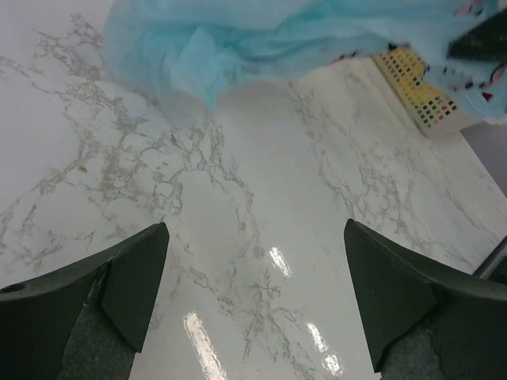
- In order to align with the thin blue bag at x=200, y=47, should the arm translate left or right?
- Left
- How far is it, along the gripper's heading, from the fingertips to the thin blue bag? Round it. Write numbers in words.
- Eighteen centimetres
